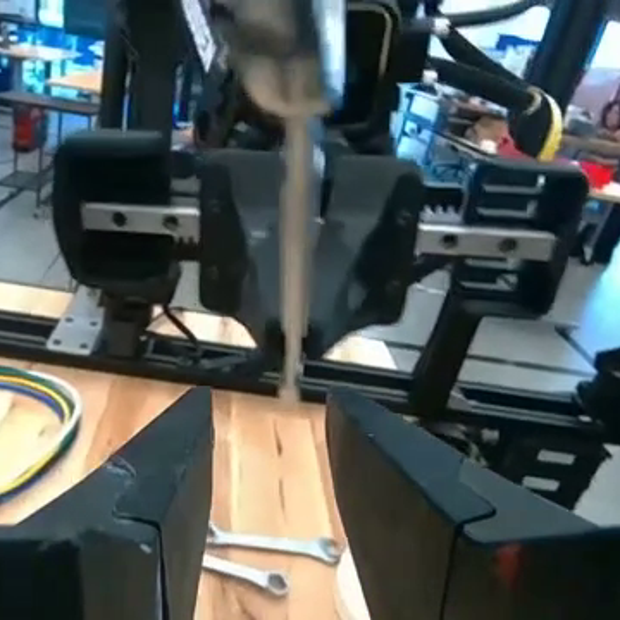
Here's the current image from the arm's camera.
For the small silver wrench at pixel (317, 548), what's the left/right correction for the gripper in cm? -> 6.2 cm to the right
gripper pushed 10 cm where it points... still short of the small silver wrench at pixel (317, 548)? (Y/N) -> Y
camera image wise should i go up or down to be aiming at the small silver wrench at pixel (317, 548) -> down
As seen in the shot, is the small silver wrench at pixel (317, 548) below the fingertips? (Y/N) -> Y
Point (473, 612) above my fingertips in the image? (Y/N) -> N
